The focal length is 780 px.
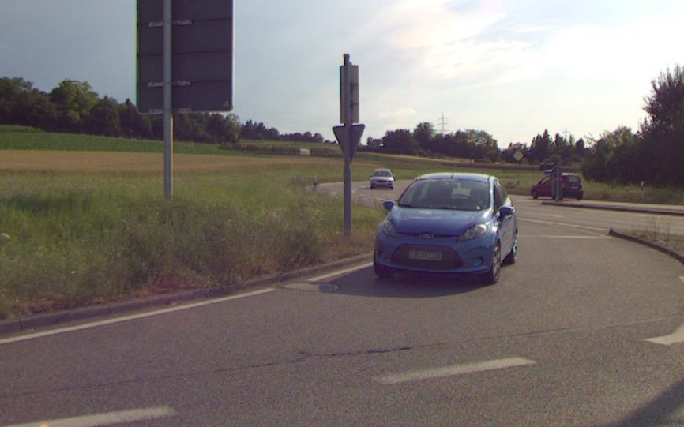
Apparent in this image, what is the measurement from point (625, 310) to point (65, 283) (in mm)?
5785

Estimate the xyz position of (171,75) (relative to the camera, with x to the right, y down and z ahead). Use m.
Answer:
(-3.63, -2.81, 16.28)

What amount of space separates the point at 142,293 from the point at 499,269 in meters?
5.21

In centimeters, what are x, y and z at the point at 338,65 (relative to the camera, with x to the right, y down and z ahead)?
(-8, -282, 1523)

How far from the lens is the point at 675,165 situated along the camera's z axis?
54598 mm

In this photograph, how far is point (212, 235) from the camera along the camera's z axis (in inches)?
419

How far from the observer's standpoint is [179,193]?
51.0 ft

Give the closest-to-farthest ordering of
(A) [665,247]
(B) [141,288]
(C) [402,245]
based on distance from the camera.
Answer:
(B) [141,288] → (C) [402,245] → (A) [665,247]

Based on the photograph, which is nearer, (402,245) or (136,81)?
(402,245)

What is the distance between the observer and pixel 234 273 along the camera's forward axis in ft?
31.2

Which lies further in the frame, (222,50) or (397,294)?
(222,50)

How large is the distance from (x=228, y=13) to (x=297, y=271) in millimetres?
7264

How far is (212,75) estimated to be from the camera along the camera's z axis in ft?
52.9

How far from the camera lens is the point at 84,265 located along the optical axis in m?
8.87

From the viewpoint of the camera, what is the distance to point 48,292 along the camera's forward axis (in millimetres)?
8058

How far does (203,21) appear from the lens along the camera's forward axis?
16122mm

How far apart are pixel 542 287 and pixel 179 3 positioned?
10.1 m

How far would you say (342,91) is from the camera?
1503 cm

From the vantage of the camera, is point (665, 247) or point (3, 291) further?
point (665, 247)

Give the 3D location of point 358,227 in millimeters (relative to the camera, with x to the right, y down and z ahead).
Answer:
(306, 265, 15135)

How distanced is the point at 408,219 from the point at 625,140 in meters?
56.8

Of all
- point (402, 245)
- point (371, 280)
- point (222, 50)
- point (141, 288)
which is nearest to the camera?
point (141, 288)

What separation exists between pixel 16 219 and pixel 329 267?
484cm
